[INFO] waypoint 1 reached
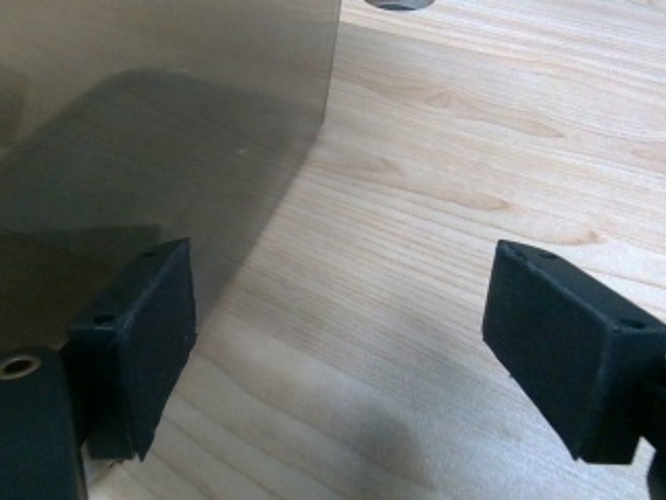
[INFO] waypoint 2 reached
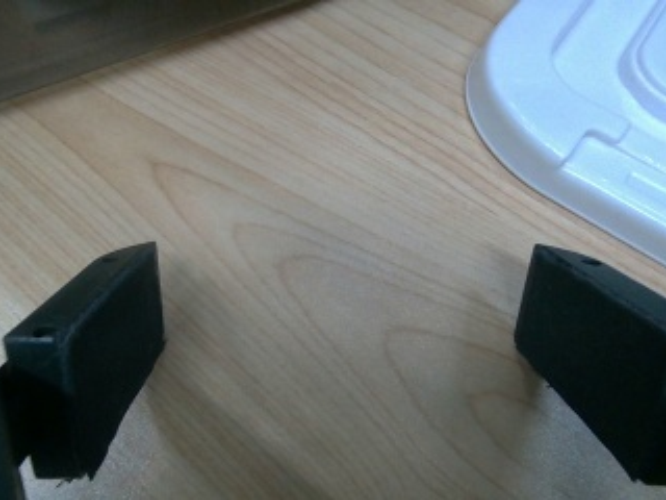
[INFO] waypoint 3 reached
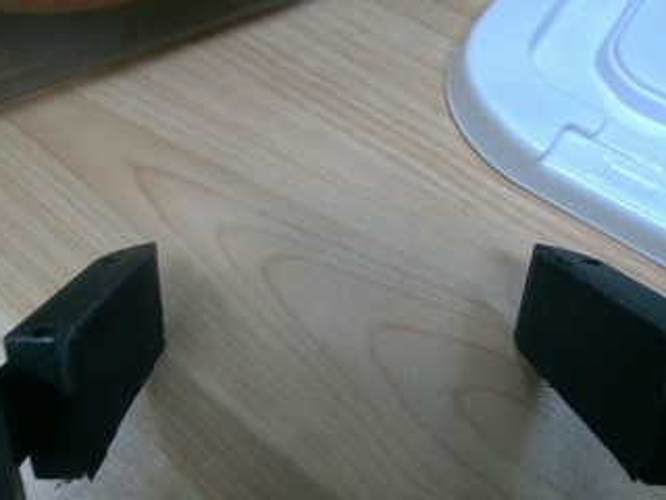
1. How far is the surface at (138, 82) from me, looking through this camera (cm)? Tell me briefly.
Around 13 cm.
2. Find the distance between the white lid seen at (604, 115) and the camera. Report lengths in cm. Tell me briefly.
Looks like 12 cm.
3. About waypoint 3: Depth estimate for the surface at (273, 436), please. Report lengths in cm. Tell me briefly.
9 cm or so.
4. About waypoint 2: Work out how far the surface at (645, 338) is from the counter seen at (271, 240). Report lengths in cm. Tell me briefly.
approx 8 cm
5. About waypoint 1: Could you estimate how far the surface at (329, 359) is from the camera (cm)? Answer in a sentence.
Its depth is about 14 cm.
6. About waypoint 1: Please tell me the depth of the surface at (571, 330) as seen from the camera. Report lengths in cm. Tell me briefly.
Roughly 8 cm from the viewpoint.
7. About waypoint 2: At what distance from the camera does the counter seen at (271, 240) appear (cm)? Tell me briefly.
11 cm, roughly.
